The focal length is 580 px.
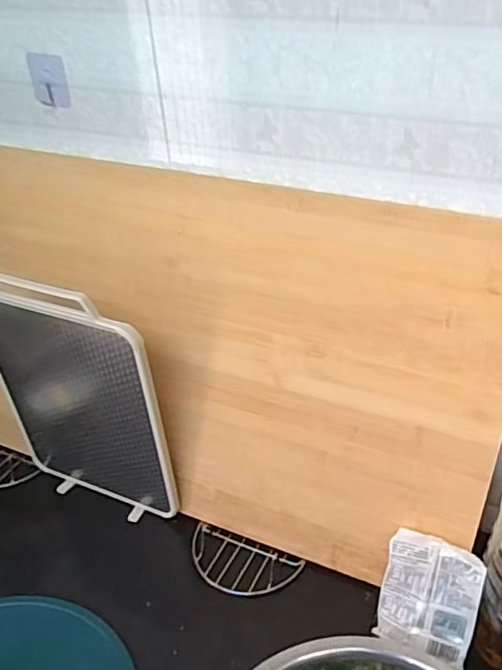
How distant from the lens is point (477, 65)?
51.8 cm

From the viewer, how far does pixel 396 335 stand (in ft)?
2.094

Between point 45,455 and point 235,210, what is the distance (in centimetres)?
60.7

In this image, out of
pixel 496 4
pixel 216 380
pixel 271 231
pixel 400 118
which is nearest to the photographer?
pixel 496 4

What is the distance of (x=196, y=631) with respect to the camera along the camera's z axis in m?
0.750

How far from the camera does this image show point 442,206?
0.587 meters

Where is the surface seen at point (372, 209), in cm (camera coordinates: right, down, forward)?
(12.8, -12.8, 61.4)

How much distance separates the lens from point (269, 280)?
68.5 centimetres

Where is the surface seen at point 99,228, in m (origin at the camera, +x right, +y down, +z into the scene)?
(-0.198, -0.137, 0.809)

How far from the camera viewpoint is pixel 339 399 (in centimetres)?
69.8

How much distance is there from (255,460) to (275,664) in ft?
0.885

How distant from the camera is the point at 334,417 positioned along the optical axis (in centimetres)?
70.8

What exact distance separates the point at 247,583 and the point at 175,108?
2.041 feet

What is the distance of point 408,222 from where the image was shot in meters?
0.600

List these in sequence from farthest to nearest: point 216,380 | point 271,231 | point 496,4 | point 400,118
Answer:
point 216,380, point 271,231, point 400,118, point 496,4

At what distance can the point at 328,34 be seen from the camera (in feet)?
1.860

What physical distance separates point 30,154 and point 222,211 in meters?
0.307

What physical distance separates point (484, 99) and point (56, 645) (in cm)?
79.5

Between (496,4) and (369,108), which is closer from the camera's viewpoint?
(496,4)

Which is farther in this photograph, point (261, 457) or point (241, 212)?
point (261, 457)

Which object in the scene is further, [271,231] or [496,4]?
[271,231]

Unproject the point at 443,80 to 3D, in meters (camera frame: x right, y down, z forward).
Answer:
(0.175, -0.225, 0.536)

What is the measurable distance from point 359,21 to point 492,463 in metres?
0.470
